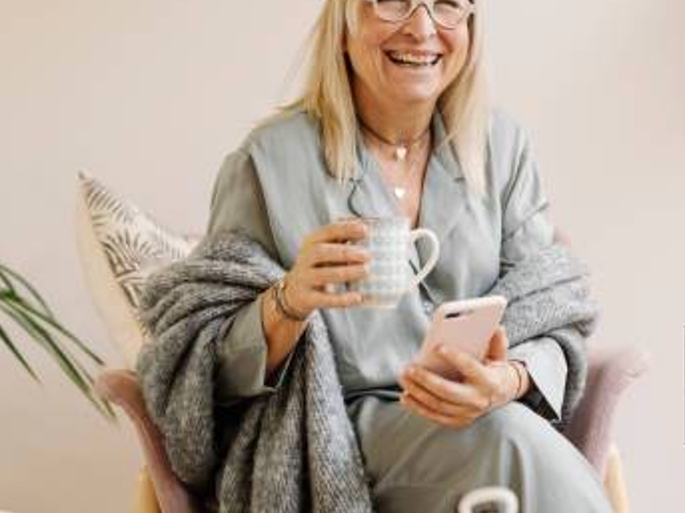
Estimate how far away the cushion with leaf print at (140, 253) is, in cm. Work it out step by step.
Opposite edges: (125, 199), (125, 368)
Physical size ≈ 27.1 cm
Size in pixels = 368 - 199 = 169 px
Focal length ≈ 1640 px
Distance from the camera = focal length × physical size / size in pixels = 1640 × 27.1 / 169 = 263.0 cm
